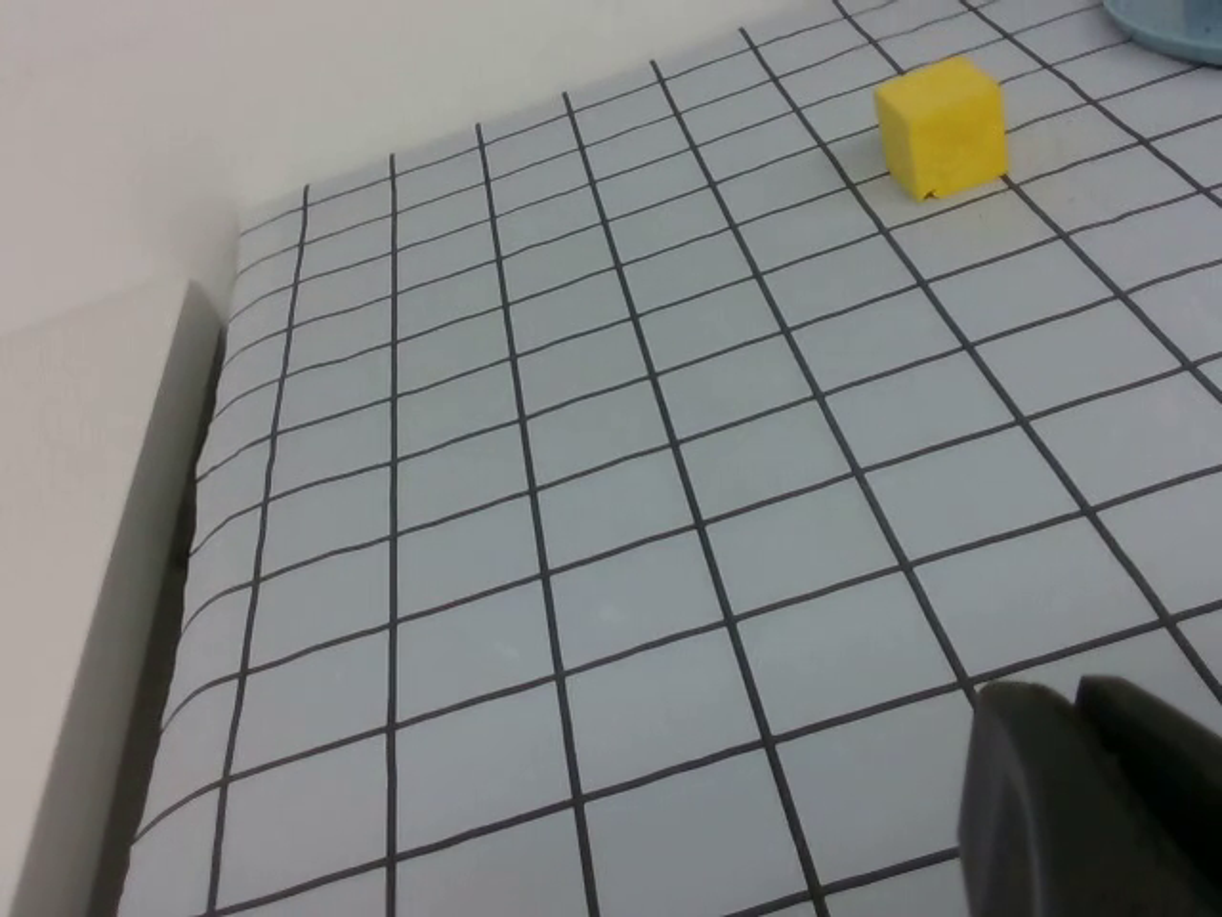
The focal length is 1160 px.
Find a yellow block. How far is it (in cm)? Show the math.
Position in the image: (940, 113)
Edge pixels: (931, 66), (956, 190)
Size in the image = sqrt((956 - 931)^2 + (190 - 66)^2) = 126 px
True size ≈ 4.6 cm
Distance = focal length * true size / size in the image = 1160 * 4.6 / 126 = 42.3 cm
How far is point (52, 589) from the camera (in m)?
0.440
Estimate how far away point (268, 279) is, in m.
0.542
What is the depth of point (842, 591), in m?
0.302
